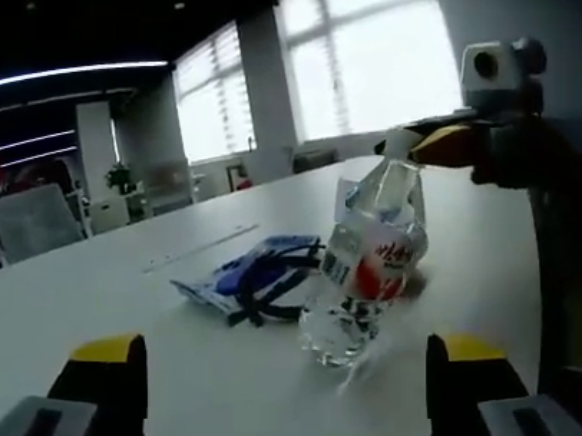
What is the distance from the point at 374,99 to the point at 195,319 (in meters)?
2.643

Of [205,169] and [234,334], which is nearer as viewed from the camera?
[234,334]

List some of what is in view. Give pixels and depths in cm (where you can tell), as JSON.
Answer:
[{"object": "blue packet", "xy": [254, 271], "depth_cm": 37.6}, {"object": "white table", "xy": [128, 321], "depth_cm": 33.2}, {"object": "clear water bottle", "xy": [361, 264]}]

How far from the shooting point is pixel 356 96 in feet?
8.680

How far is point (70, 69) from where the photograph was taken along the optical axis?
2935mm

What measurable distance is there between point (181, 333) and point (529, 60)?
0.438 m

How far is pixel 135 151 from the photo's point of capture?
18.261ft

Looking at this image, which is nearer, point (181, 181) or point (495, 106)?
point (495, 106)

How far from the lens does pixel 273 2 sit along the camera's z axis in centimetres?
280.7

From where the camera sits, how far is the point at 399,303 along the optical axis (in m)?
0.292

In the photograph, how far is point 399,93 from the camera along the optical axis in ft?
7.715

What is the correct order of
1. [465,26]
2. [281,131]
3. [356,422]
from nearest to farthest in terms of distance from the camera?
[356,422] → [465,26] → [281,131]

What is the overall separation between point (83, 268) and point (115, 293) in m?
0.231

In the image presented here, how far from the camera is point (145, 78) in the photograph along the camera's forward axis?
16.276ft

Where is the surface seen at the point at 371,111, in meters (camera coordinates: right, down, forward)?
(0.740, -0.967, 2.585)

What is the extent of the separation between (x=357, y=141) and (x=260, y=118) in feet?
4.301

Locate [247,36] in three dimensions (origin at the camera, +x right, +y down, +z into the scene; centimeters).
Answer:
(-54.5, -220.2, 321.3)

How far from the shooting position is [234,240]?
62.3 centimetres
